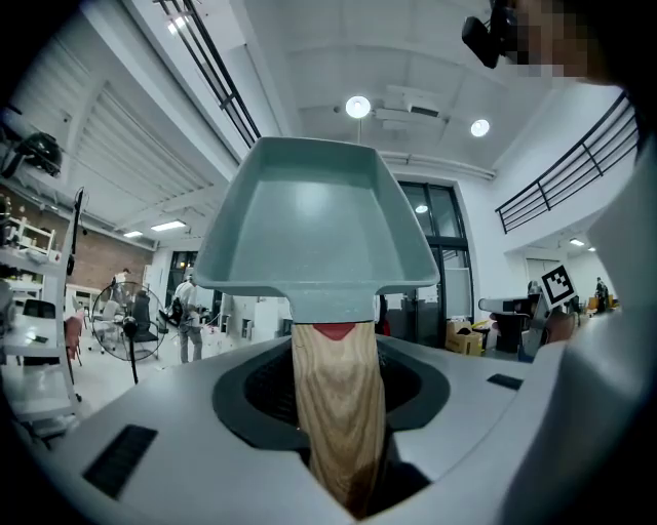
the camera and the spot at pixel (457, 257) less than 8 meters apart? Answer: Yes.
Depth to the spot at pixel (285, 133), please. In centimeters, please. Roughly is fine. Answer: 333 centimeters.
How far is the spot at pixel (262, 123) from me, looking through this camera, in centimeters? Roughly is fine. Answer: 239 centimeters.
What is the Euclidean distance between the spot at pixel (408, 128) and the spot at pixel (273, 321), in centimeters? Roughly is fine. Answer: 599 centimeters.
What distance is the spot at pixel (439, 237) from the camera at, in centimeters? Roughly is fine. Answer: 380 centimeters.
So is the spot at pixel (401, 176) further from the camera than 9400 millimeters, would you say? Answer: No.
